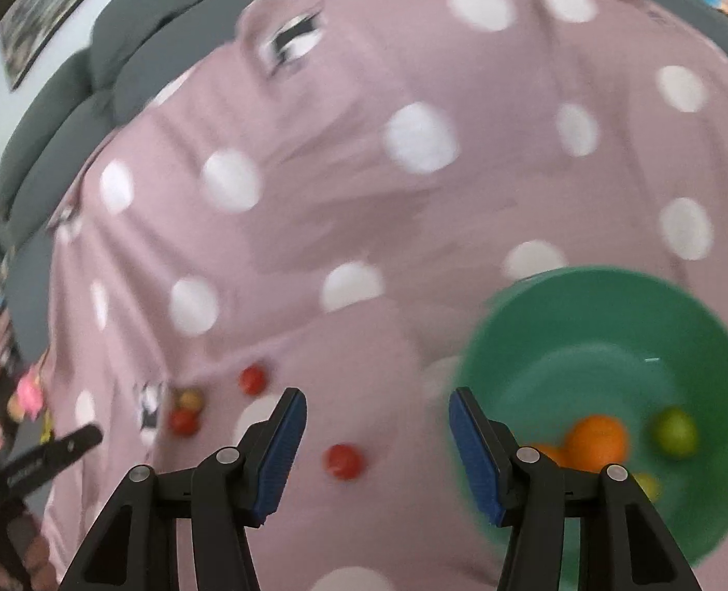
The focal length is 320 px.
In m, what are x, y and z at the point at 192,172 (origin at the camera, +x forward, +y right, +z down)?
(0.299, -0.191, -0.137)

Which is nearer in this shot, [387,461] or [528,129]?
[387,461]

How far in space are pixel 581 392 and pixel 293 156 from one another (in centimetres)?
32.7

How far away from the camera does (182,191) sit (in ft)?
1.019

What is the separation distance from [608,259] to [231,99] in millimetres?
436

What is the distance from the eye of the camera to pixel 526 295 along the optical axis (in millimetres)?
187

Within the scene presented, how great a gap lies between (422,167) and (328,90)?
12.1 centimetres

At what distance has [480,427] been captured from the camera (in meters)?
0.085

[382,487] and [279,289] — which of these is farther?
[279,289]

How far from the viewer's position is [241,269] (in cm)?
35.6

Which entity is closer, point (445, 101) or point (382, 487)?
point (382, 487)

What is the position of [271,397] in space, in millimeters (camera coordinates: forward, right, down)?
(296, -92, 100)

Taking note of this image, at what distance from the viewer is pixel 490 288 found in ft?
1.013

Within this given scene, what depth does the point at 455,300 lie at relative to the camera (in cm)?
31.5

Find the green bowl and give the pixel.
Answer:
(693, 329)

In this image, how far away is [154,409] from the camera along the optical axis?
1.021ft

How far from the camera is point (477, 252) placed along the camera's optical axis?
0.331 meters

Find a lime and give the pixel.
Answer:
(673, 431)

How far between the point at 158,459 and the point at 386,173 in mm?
368
